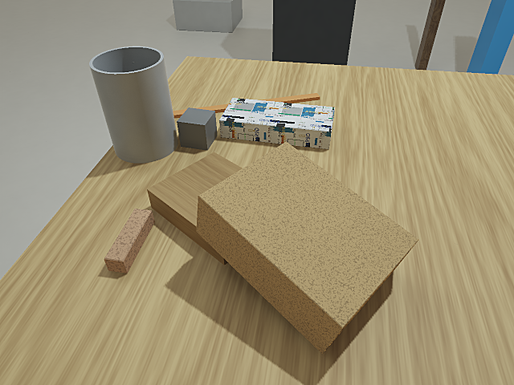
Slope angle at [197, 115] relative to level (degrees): 0
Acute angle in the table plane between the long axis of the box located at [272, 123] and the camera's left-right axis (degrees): 13
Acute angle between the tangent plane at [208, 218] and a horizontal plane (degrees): 90
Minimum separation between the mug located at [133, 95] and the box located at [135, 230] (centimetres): 9.5
